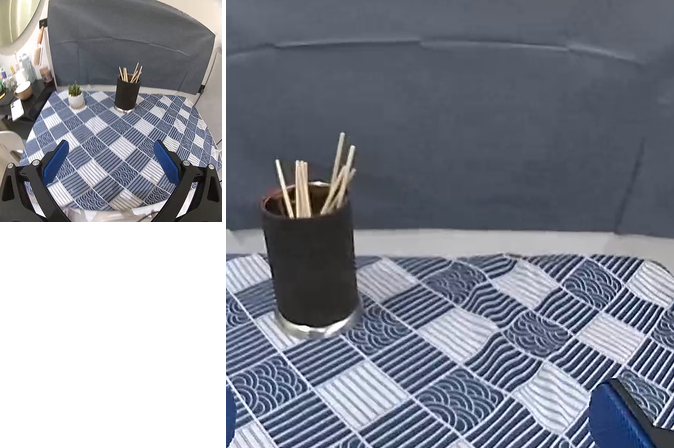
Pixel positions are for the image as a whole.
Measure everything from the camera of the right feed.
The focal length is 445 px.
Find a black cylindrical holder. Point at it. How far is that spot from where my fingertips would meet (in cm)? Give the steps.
Where the fingertips would meet: at (409, 383), depth ≈ 12.9 cm
Black cylindrical holder: at (310, 271), depth ≈ 48.9 cm
Forward = object depth - fingertip depth = 48.9 - 12.9 = 36.0 cm
Right of the fingertips ≈ -10.7 cm
Down from the fingertips ≈ -2.5 cm
Straight-line distance = √(forward² + right² + down²) = √(36.0² + (-10.7)² + (-2.5)²) = 37.6 cm
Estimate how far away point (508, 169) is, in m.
0.660
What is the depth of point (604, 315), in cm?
56.2
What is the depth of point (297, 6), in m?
0.533
